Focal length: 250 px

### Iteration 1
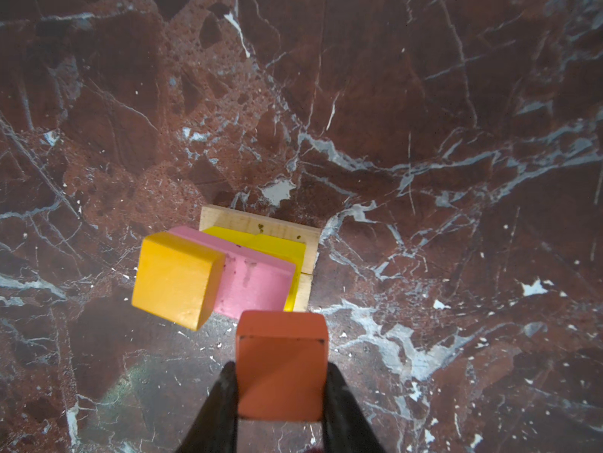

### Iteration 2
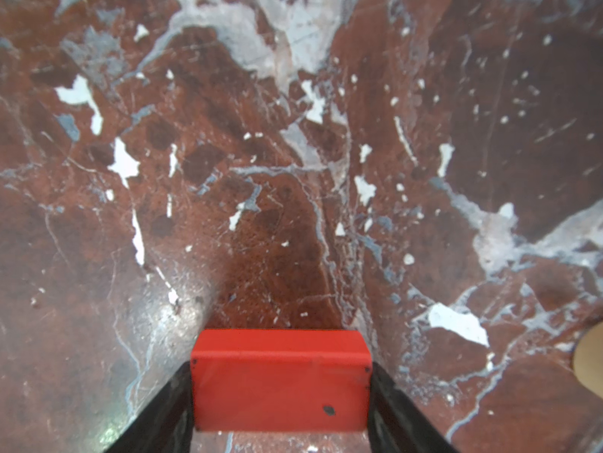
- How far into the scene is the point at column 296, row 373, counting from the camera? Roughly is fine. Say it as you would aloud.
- nine centimetres
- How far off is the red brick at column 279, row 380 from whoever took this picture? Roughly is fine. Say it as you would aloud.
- eight centimetres
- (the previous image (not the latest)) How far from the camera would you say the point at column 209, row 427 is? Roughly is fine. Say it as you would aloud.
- six centimetres
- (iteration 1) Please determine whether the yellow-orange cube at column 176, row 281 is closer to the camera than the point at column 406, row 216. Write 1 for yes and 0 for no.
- 1
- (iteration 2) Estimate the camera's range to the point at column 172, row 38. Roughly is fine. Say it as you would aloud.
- eight centimetres
